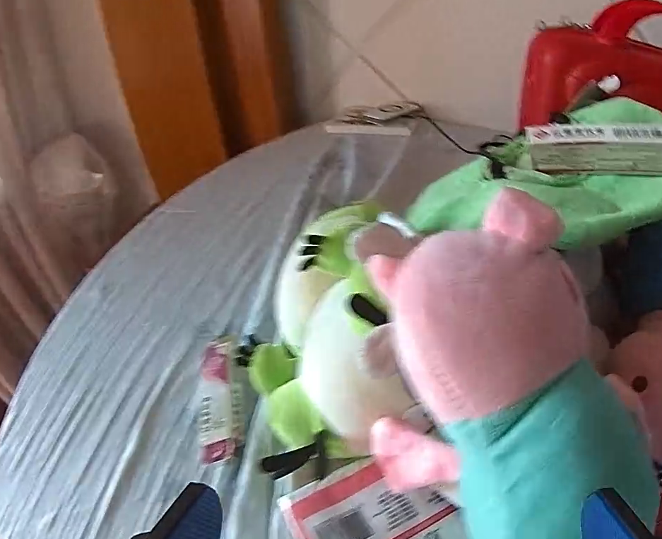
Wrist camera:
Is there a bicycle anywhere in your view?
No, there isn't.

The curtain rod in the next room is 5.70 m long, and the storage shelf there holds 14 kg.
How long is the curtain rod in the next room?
5.70 m

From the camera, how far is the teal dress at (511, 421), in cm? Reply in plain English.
From the lens, the teal dress at (511, 421) is about 13.1 centimetres away.

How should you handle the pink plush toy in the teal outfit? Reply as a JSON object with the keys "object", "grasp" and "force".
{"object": "pink plush toy in teal outfit", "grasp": "close the jaws around the middle of its soft body", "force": "gentle"}

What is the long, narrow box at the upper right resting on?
It is resting on the light green fabric item.

